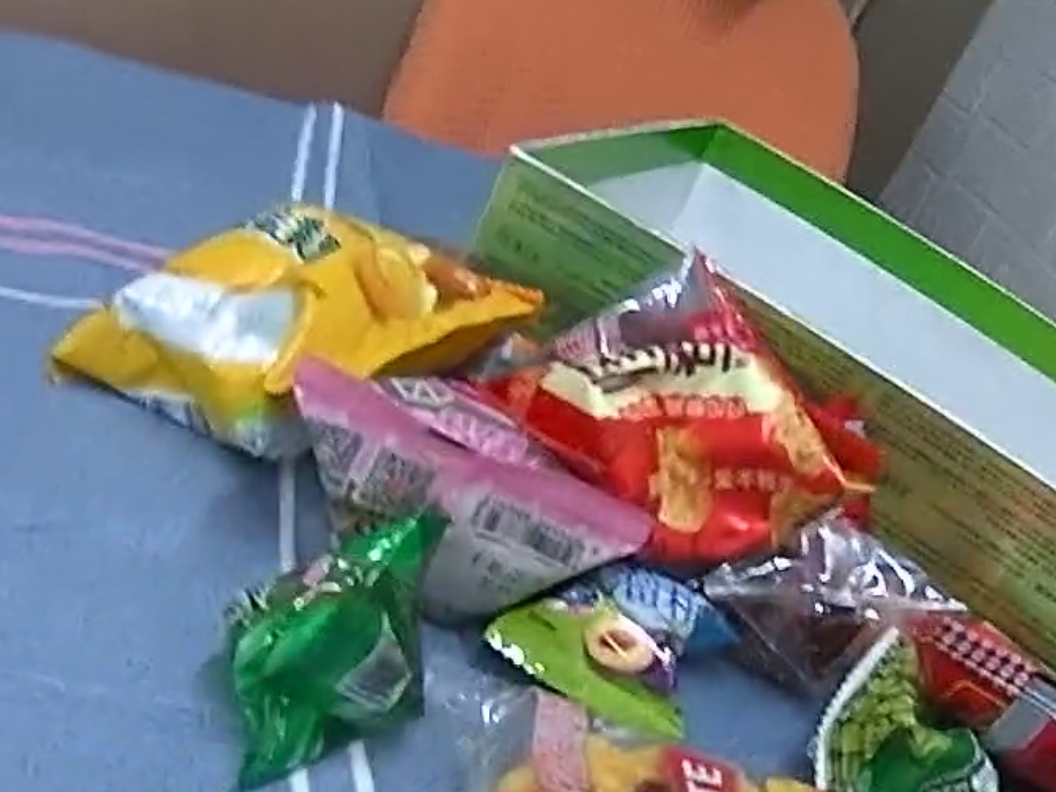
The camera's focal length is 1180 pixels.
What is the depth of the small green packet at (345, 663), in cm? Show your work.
Physical size ≈ 3.4 cm
Endpoints: (302, 568), (376, 730)
Apparent size = √((376 - 302)² + (730 - 568)²) = 178 px
Distance = focal length · physical size / apparent size = 1180 · 3.4 / 178 = 22.5 cm
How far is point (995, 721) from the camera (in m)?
0.257
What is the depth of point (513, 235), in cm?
35.9
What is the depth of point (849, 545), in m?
0.287
